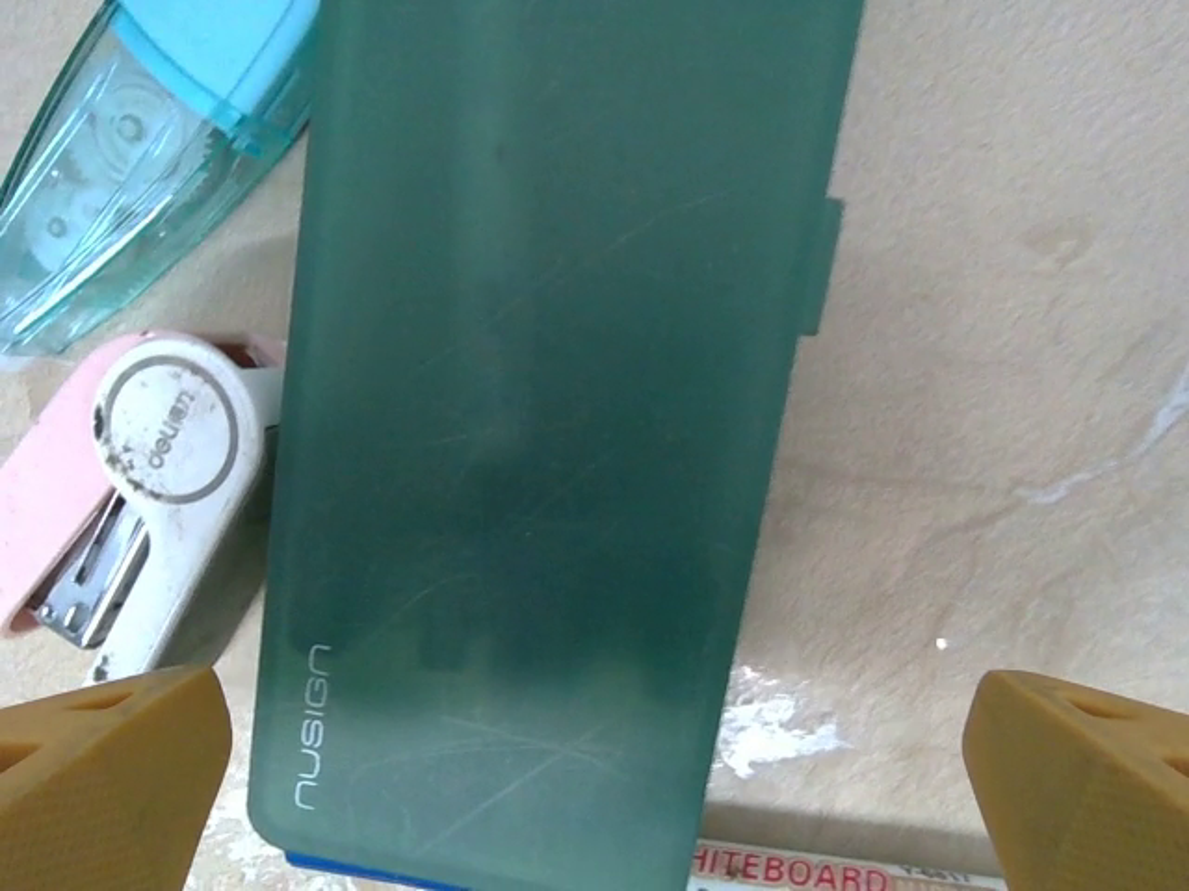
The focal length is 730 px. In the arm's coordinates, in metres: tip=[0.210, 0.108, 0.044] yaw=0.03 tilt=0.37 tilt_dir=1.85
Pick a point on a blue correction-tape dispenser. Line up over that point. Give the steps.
Blue correction-tape dispenser: pixel (151, 151)
Where the gripper would land: (603, 670)
Gap right in the picture ≈ -0.069 m
Gap up in the picture ≈ 0.075 m
Picture right, in the arm's axes = (cos(yaw), sin(yaw)) = (cos(0.03), sin(0.03)) = (1.000, 0.030)
Picture up, in the arm's axes = (-sin(yaw), cos(yaw)) = (-0.030, 1.000)
Move = gap right * picture right + gap up * picture up = -0.069 * (1.000, 0.030) + 0.075 * (-0.030, 1.000) = (-0.071, 0.073) m
Goal = tip + move = (0.210, 0.108) + (-0.071, 0.073) = (0.139, 0.181) m
Distance to move = sqrt((-0.071)^2 + 0.073^2) = 0.102 m
Lined up before the move (within 0.02 m)? 0.102 >= 0.02, so no
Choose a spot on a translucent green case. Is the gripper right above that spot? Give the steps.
Translucent green case: pixel (560, 411)
Where the gripper would land: (603, 670)
Gap right in the picture ≈ -0.006 m
Gap up in the picture ≈ 0.037 m
Picture right, in the arm's axes = (cos(yaw), sin(yaw)) = (cos(0.03), sin(0.03)) = (1.000, 0.030)
Picture up, in the arm's axes = (-sin(yaw), cos(yaw)) = (-0.030, 1.000)
Move = gap right * picture right + gap up * picture up = -0.006 * (1.000, 0.030) + 0.037 * (-0.030, 1.000) = (-0.007, 0.037) m
Goal = tip + move = (0.210, 0.108) + (-0.007, 0.037) = (0.203, 0.145) m
Distance to move = sqrt((-0.007)^2 + 0.037^2) = 0.038 m
Lined up (within 0.02 m)? 0.038 >= 0.02, so no
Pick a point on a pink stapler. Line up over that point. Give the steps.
Pink stapler: pixel (156, 483)
Where the gripper would land: (603, 670)
Gap right in the picture ≈ -0.063 m
Gap up in the picture ≈ 0.026 m
Picture right, in the arm's axes = (cos(yaw), sin(yaw)) = (cos(0.03), sin(0.03)) = (1.000, 0.030)
Picture up, in the arm's axes = (-sin(yaw), cos(yaw)) = (-0.030, 1.000)
Move = gap right * picture right + gap up * picture up = -0.063 * (1.000, 0.030) + 0.026 * (-0.030, 1.000) = (-0.064, 0.024) m
Goal = tip + move = (0.210, 0.108) + (-0.064, 0.024) = (0.146, 0.132) m
Distance to move = sqrt((-0.064)^2 + 0.024^2) = 0.068 m
Lined up before the move (within 0.02 m)? 0.068 >= 0.02, so no
